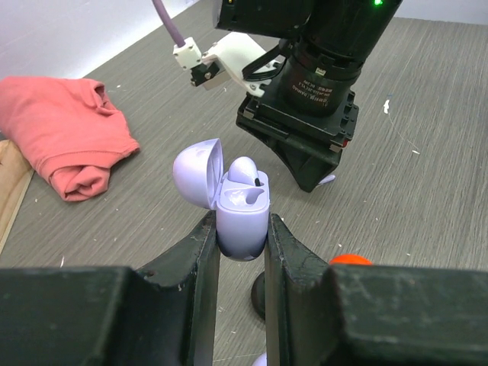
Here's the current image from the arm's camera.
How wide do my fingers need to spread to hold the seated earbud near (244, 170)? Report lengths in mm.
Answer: 12 mm
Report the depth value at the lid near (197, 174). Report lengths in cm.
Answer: 11.0 cm
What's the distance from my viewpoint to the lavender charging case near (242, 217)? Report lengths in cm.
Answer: 10.5 cm
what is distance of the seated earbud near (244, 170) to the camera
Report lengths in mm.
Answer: 129 mm
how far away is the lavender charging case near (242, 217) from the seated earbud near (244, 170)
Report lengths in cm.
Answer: 2.9 cm
